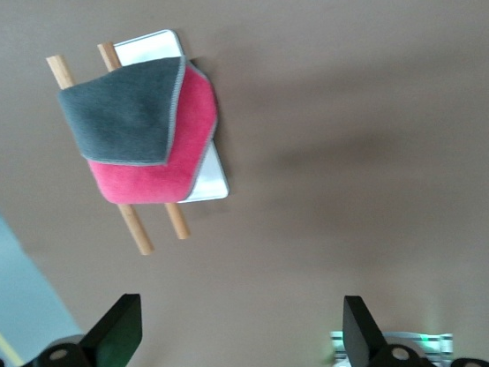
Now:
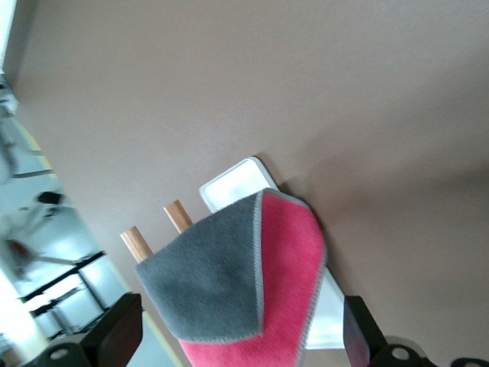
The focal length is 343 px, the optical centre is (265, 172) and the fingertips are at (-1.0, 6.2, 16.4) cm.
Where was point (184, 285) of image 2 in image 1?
[108, 115]
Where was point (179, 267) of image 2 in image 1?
[108, 98]
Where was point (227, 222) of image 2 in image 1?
[156, 71]
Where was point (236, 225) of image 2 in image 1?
[163, 75]
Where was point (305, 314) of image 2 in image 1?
[199, 157]
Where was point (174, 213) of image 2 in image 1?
[109, 51]
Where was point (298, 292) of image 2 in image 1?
[195, 142]
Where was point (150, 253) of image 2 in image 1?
[74, 82]
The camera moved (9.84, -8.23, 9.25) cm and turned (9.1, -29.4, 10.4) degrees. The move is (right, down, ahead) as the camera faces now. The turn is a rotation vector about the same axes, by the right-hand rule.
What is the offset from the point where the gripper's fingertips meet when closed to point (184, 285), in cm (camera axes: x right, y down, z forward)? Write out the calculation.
In image 1: (108, 115)
Lens distortion: small
Corrected for the turn = (108, 115) rotated by (-9.1, 29.4, -10.4) degrees = (292, 185)
Parallax in x = 292 - 184 = 108 px
Pixels from centre = 292 - 265 = 27 px
Depth = (focal length * move right - pixels from centre * move ahead) / parallax = (343 * 9.84 - 27 * 9.25) / 108 = (3375.12 - 249.75) / 108 = 3125.37 / 108 = 28.9 cm
Right of the camera: about -7.0 cm
Down from the camera: about 9.6 cm
From the fingertips = (right, down, depth) - fingertips = (-7.0, 9.6, 28.9) - (-1.0, 6.2, 16.4) = (-6.0, 3.4, 12.5) cm
Would closing now pinch that exact spot? no
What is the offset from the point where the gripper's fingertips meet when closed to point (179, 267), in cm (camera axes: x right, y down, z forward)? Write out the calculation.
In image 1: (108, 98)
Lens distortion: small
Corrected for the turn = (108, 98) rotated by (-9.1, 29.4, -10.4) degrees = (289, 170)
Parallax in x = 289 - 179 = 110 px
Pixels from centre = 289 - 265 = 24 px
Depth = (focal length * move right - pixels from centre * move ahead) / parallax = (343 * 9.84 - 24 * 9.25) / 110 = (3375.12 - 222) / 110 = 3153.12 / 110 = 28.7 cm
Right of the camera = (x - centre x) * depth / focal length = (179 - 265) * 28.7 / 343 = -7.2 cm
Down from the camera = (y - centre y) * depth / focal length = (267 - 172) * 28.7 / 343 = 7.9 cm
From the fingertips = (right, down, depth) - fingertips = (-7.2, 7.9, 28.7) - (-1.0, 6.2, 16.4) = (-6.2, 1.7, 12.3) cm
Would closing now pinch that exact spot? no
